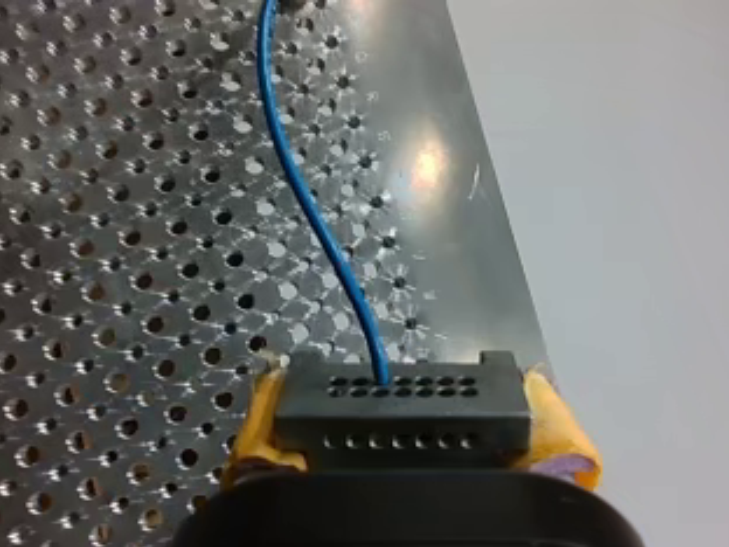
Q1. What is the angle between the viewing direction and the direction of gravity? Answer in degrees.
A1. roughly 14 deg

